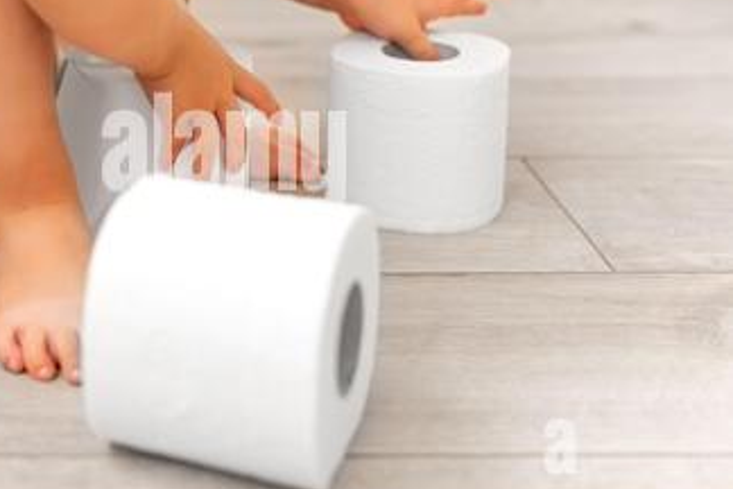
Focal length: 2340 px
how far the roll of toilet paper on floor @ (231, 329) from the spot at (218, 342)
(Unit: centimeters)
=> About 0.7 cm.
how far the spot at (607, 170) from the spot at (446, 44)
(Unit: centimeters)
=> About 11.1 cm.
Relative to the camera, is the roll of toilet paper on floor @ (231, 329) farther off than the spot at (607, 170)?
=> No.
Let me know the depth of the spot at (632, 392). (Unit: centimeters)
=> About 92.2 cm.
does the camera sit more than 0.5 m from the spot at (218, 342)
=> Yes.
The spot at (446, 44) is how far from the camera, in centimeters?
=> About 109.9 cm.
